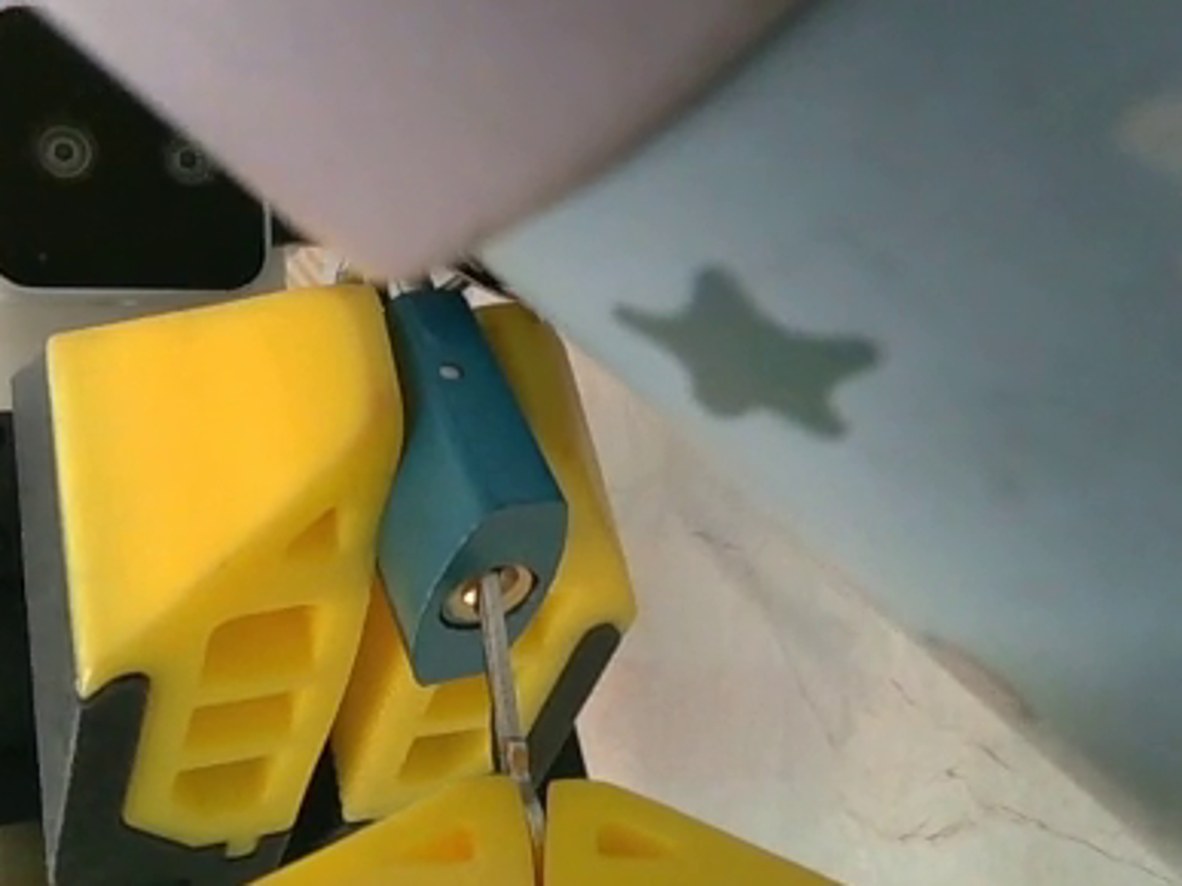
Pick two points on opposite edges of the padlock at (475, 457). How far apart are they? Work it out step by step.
Physical span ≈ 3.0 cm
Edges: (465, 675), (482, 330)
Apparent span = √((482 - 465)² + (675 - 330)²) = 345 px
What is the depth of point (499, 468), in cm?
9.4
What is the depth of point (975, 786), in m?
0.188
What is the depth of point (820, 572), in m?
0.244
